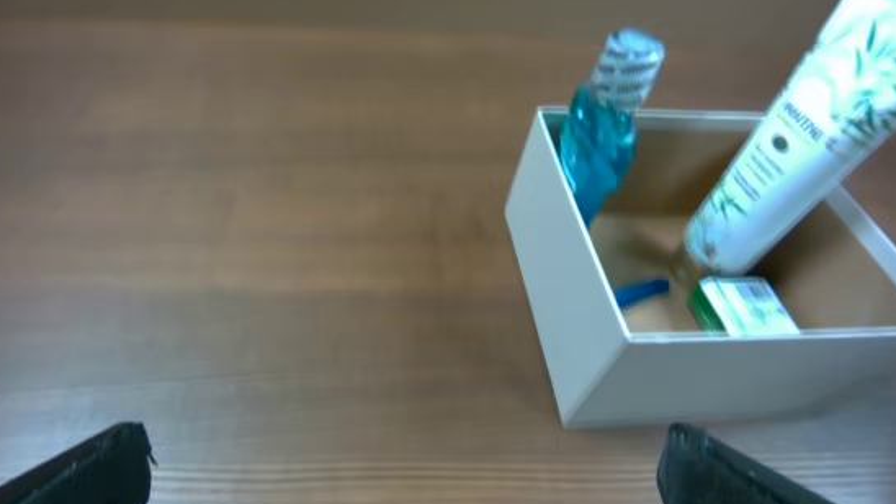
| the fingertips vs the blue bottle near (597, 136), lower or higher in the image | lower |
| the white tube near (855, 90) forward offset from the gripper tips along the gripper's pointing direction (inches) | 8.6 |
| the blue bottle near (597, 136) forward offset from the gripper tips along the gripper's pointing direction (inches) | 9.1 |
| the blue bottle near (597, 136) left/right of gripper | right |
